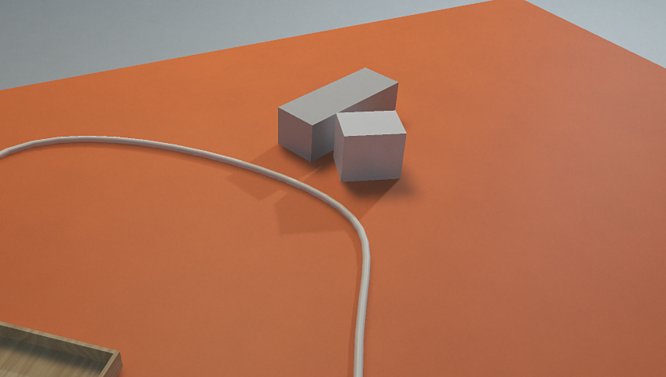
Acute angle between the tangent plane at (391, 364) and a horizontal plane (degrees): 0
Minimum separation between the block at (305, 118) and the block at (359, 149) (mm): 8
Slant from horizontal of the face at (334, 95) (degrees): 0
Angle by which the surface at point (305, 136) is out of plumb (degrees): 0
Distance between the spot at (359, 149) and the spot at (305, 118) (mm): 55
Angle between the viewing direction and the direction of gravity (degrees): 54
